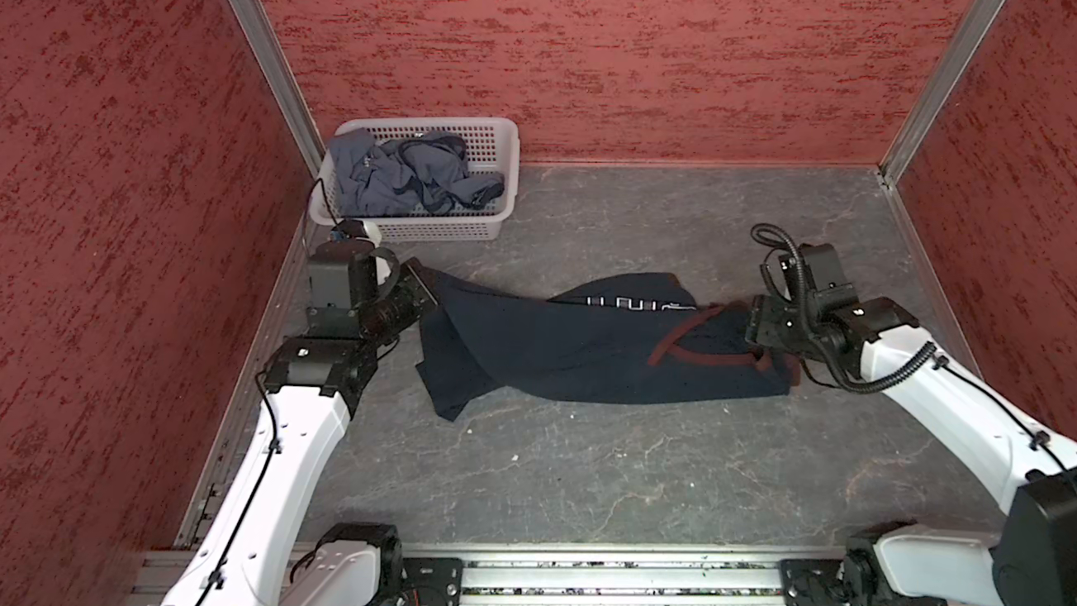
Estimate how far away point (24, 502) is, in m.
0.602
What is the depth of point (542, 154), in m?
1.260
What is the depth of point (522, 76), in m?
1.105
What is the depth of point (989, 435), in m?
0.466
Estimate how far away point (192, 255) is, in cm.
86.6
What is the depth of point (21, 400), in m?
0.599
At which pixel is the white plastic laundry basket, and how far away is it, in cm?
(492, 145), 120.4 cm
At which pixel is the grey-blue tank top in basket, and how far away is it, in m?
(372, 173), 1.108 m
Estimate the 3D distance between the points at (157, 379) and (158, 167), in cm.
28.2
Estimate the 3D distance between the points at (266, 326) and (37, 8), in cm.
58.7
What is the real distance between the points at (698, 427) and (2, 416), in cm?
81.3
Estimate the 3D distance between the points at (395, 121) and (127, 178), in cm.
50.0
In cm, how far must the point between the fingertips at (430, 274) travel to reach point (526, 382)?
23.9
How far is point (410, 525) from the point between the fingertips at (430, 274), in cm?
33.7
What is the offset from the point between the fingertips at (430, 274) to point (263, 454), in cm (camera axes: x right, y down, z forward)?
-5.0, 11.4, -33.2
